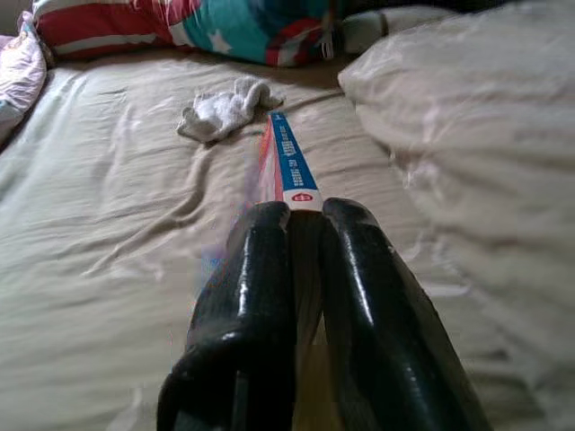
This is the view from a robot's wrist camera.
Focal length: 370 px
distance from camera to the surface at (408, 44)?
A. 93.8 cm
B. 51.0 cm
B. 51.0 cm
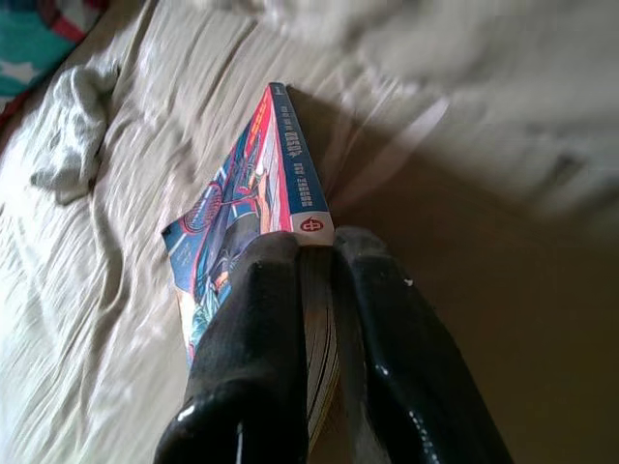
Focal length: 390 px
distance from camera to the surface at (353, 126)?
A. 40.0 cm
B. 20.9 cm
B. 20.9 cm
